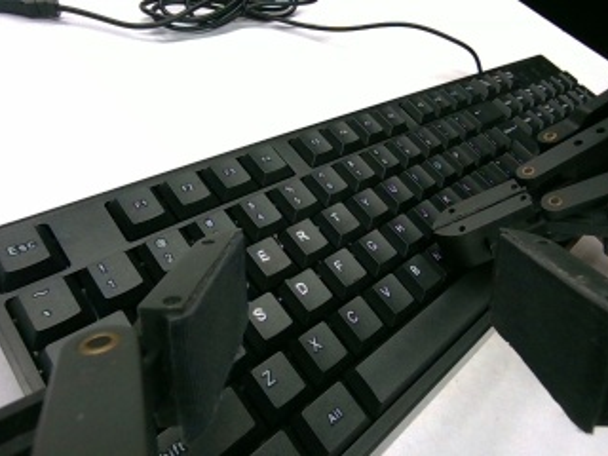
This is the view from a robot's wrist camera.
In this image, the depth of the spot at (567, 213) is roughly 15.2cm.
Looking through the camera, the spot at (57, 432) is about 5.2cm away.
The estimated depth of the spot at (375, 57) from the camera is 31.4cm.
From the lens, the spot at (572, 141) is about 17.5cm away.
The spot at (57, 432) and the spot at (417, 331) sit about 12.7cm from each other.
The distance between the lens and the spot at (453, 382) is 16.5cm.
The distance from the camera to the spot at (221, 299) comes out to 8.4cm.
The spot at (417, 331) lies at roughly 15.4cm from the camera.
